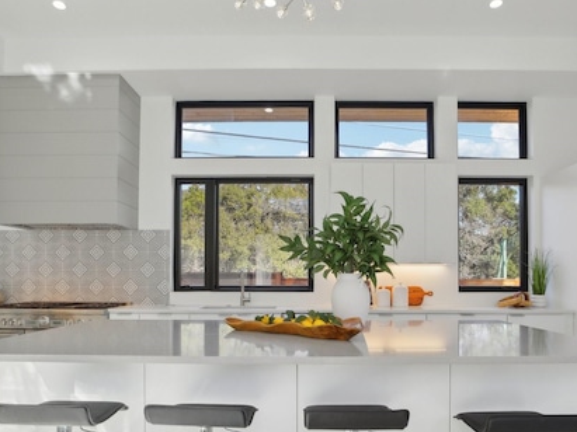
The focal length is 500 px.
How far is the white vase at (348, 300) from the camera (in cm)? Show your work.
Edge pixels: (350, 273), (350, 318)
Real size ~ 26.4 cm
Size in pixels = 318 - 273 = 45 px
Distance from the camera = focal length * real size / size in pixels = 500 * 26.4 / 45 = 293.3 cm
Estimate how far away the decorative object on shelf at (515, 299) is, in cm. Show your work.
Edge pixels: (497, 302), (531, 302)
Real size ~ 32.8 cm
Size in pixels = 531 - 497 = 34 px
Distance from the camera = focal length * real size / size in pixels = 500 * 32.8 / 34 = 482.4 cm
